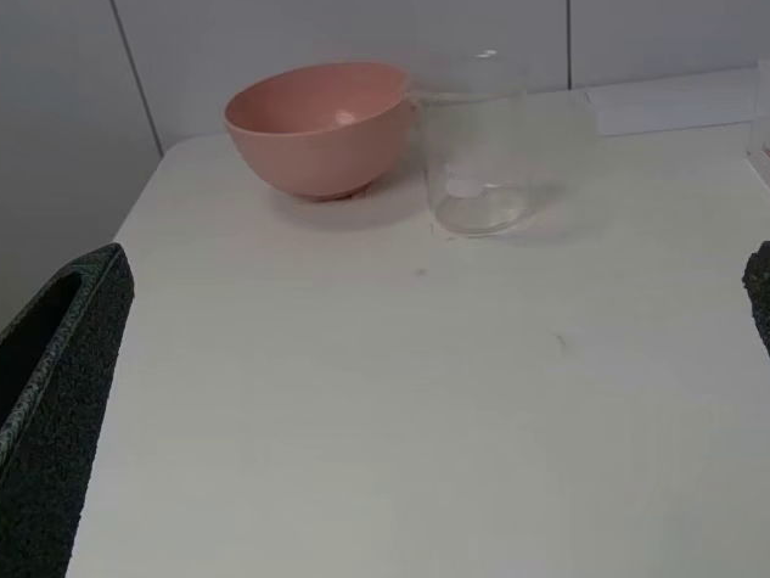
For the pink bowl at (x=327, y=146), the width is 12.9 cm.
